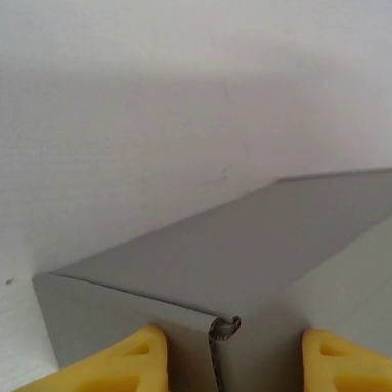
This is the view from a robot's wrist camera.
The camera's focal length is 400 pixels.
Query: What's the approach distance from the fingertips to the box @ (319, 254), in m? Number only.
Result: 0.015
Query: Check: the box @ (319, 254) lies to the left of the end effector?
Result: no
